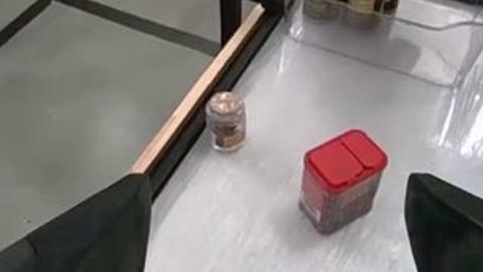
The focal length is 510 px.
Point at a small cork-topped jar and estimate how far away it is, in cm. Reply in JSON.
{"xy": [226, 119], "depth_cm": 52.2}
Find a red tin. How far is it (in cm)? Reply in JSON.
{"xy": [341, 177], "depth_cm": 43.4}
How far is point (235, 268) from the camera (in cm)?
47.0
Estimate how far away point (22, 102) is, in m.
1.793
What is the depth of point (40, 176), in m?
1.582
